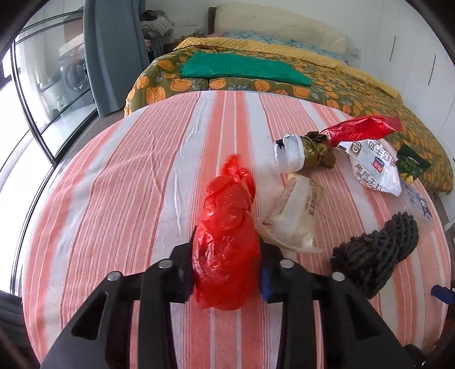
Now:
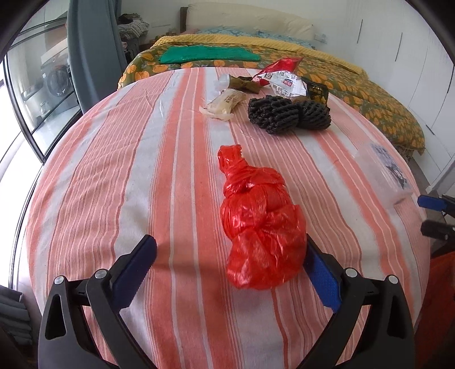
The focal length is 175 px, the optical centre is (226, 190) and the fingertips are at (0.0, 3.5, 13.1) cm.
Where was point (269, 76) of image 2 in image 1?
[357, 149]
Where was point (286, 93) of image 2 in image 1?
[372, 183]
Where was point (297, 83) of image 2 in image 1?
[390, 171]
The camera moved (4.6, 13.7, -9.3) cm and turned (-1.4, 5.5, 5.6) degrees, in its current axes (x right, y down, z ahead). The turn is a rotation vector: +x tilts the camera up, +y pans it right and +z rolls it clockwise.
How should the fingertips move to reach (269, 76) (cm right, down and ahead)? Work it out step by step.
In image 1: (357, 149)
Lens distortion: too large to triangulate
Estimated depth ≈ 24.7 cm
Right of the camera ≈ 7.4 cm
Down from the camera ≈ -19.7 cm
Offset = (right, down, depth) - fingertips = (7.4, -19.7, 24.7) - (0.0, 3.5, 13.1) = (7.4, -23.2, 11.6) cm
Between the fingers? no
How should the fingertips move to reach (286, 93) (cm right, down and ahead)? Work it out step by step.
In image 1: (372, 183)
Lens distortion: too large to triangulate
Estimated depth ≈ 25.1 cm
Right of the camera ≈ 10.1 cm
Down from the camera ≈ -16.5 cm
Offset = (right, down, depth) - fingertips = (10.1, -16.5, 25.1) - (0.0, 3.5, 13.1) = (10.1, -20.0, 12.0) cm
Between the fingers? no
